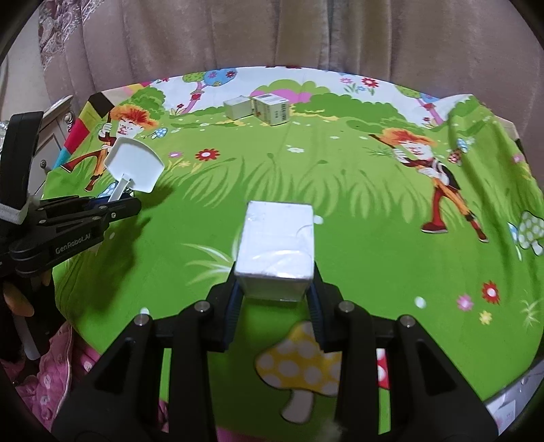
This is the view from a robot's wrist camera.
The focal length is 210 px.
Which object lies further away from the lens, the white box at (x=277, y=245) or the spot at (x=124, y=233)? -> the spot at (x=124, y=233)
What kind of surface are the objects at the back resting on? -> They are resting on a surface covered by a green cloth printed with flowers and cartoon figures.
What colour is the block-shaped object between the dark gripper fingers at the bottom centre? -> The block-shaped object is white.
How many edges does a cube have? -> 12 edges
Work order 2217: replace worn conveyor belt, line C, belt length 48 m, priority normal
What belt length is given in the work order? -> 48 m
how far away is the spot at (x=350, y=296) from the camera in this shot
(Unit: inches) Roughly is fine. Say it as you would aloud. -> six inches
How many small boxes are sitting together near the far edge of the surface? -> Two
